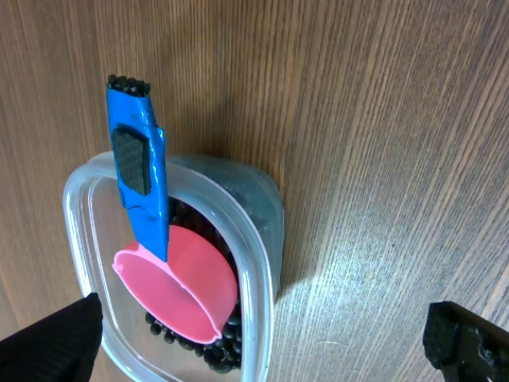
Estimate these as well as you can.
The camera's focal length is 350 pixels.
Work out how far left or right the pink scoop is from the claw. 0.036 meters left
